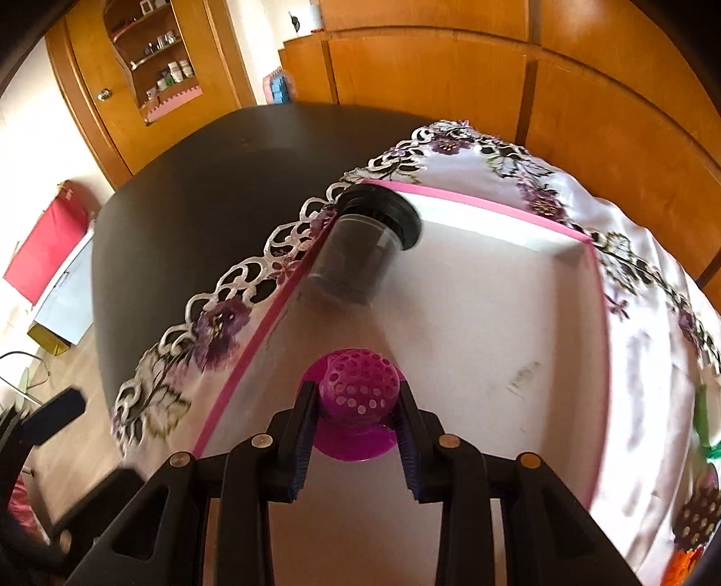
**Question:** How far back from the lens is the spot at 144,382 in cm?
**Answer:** 17

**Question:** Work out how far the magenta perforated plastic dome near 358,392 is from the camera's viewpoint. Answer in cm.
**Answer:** 10

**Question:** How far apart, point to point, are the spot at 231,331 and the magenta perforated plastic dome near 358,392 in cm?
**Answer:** 12

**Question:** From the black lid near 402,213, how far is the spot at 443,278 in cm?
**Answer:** 5

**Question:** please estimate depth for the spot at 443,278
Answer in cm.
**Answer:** 18

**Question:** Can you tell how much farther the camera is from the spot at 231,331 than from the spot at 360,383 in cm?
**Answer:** 8

